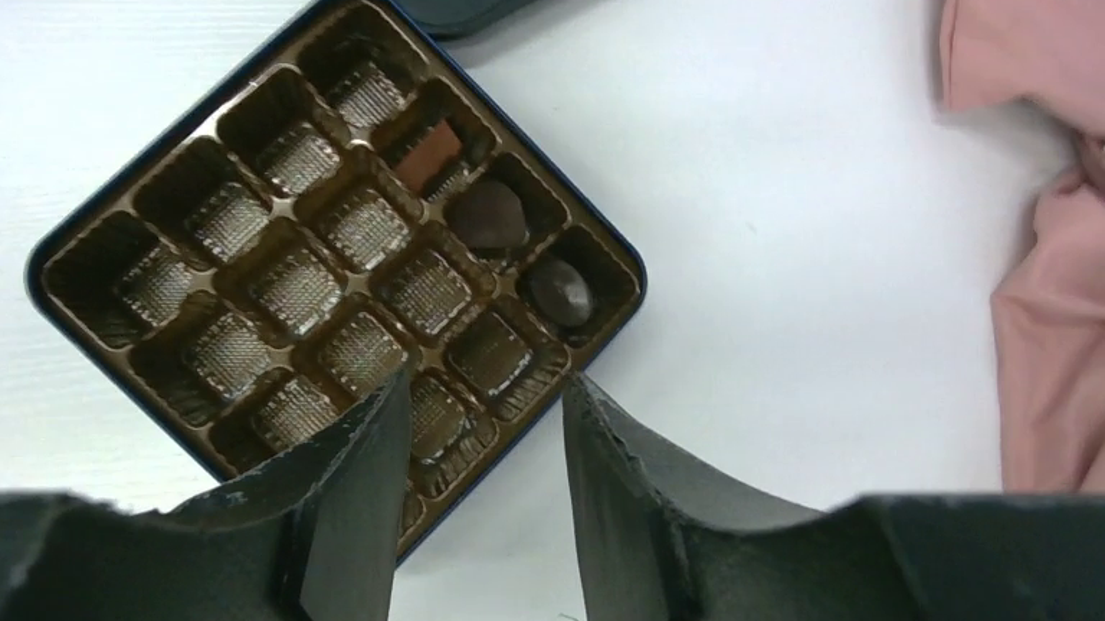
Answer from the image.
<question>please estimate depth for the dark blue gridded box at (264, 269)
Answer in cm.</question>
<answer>27.6</answer>
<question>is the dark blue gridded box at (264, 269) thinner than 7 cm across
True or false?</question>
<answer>False.</answer>
